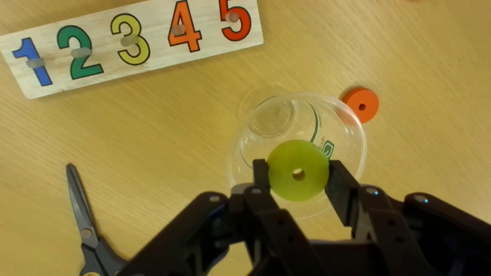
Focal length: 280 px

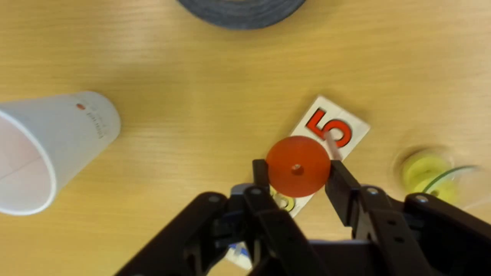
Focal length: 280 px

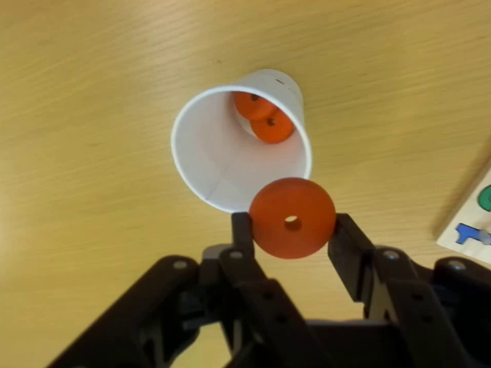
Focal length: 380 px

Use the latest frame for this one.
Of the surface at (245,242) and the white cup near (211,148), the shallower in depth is the surface at (245,242).
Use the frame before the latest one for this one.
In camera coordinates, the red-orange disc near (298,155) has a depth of 160 mm.
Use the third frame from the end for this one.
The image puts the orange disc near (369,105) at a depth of 286 mm.
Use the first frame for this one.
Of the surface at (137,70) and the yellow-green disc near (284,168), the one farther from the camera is the surface at (137,70).
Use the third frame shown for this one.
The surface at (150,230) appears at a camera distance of 432 mm.
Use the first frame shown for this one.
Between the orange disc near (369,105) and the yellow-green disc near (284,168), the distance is 165 mm.
